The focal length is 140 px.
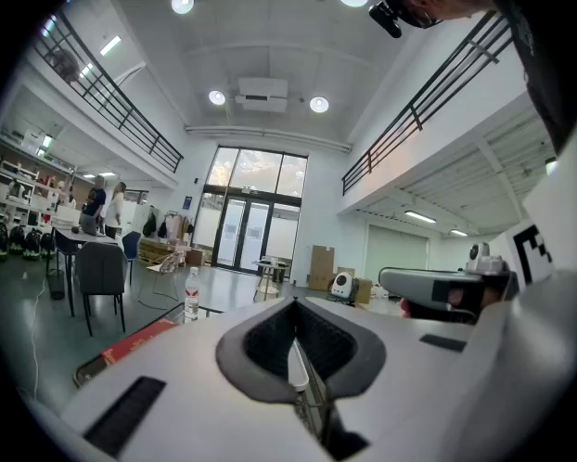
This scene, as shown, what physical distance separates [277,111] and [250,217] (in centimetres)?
356.3

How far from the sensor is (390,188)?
2.425m

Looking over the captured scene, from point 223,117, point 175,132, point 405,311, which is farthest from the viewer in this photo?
point 223,117

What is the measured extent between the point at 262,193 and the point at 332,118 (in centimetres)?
349.3

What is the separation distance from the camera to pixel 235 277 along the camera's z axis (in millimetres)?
3489

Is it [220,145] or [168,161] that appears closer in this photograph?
[168,161]

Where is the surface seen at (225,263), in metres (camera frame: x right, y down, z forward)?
(-1.950, 1.028, 4.107)

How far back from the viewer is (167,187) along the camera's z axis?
145.11 inches

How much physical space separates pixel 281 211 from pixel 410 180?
3.507 m

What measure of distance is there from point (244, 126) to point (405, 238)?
281.42 inches

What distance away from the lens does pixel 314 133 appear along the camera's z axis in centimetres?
419.4

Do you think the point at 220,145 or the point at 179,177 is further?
the point at 220,145

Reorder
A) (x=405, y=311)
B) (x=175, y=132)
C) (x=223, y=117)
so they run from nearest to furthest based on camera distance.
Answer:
(x=405, y=311) → (x=175, y=132) → (x=223, y=117)

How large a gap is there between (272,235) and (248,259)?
3.480 feet

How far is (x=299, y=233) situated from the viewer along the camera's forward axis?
4169mm

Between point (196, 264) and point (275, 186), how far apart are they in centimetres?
352.2

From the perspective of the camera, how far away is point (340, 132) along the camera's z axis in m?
4.293

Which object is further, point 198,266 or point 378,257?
point 378,257

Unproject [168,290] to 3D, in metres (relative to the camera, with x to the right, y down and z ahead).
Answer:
(-1.938, 0.967, 1.762)

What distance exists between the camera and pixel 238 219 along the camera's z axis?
4304 millimetres

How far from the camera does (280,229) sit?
440.4 cm

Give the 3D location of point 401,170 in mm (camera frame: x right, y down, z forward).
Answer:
(1977, -1071, 1948)

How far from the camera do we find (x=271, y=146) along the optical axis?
4.436m
